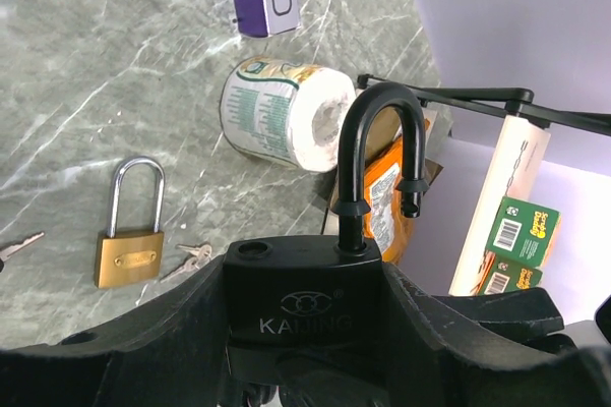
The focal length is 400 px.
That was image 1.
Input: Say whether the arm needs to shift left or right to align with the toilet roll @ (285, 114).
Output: left
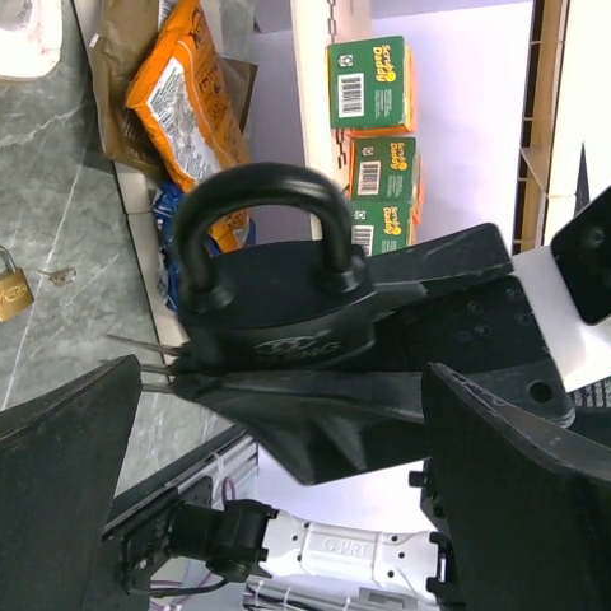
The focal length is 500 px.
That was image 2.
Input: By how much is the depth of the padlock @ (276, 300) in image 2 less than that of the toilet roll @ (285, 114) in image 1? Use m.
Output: 0.214 meters
